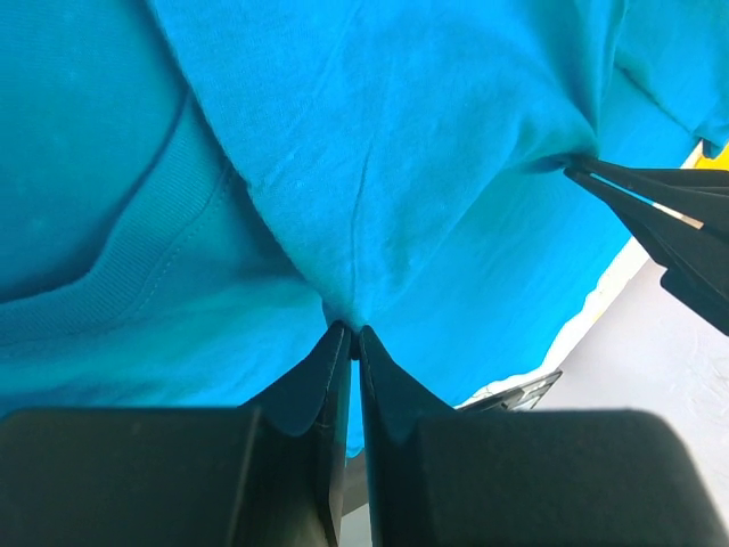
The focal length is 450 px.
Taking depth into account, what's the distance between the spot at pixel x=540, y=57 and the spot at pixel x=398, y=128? Roughly 7.0 centimeters in a straight line.
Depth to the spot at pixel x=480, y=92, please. Close to 15.0 centimeters.
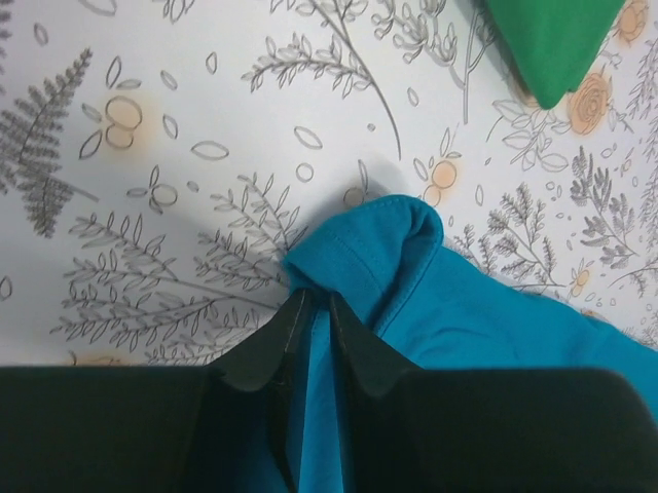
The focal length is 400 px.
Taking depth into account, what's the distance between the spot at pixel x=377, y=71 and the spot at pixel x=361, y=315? Roughly 8.6 centimeters in a straight line.
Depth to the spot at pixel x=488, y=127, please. Close to 16.4 centimeters.
